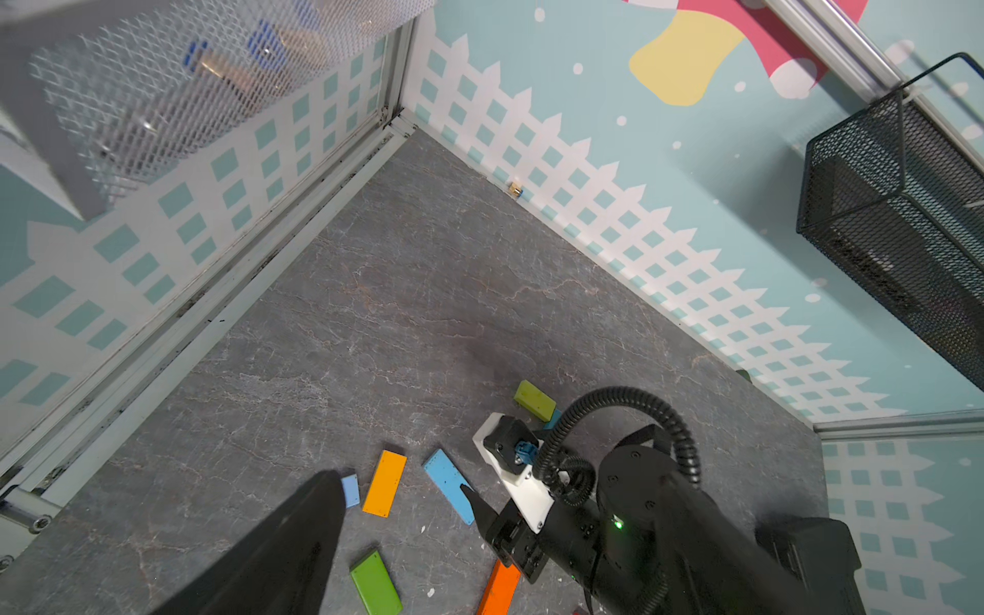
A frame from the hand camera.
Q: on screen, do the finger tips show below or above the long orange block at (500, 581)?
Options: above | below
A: above
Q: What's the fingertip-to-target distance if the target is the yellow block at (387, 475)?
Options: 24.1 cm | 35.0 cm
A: 35.0 cm
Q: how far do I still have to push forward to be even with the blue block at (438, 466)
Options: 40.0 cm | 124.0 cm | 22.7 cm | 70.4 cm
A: 22.7 cm
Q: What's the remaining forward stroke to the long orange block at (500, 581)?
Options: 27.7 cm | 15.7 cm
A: 15.7 cm
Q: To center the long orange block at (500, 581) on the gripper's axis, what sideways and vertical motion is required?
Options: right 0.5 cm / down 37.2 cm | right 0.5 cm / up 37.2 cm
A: right 0.5 cm / down 37.2 cm
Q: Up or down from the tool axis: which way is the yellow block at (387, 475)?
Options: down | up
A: down
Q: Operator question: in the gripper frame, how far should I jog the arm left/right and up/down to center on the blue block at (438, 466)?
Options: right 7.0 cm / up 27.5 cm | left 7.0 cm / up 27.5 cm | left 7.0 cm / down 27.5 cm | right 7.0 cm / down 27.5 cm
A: left 7.0 cm / down 27.5 cm
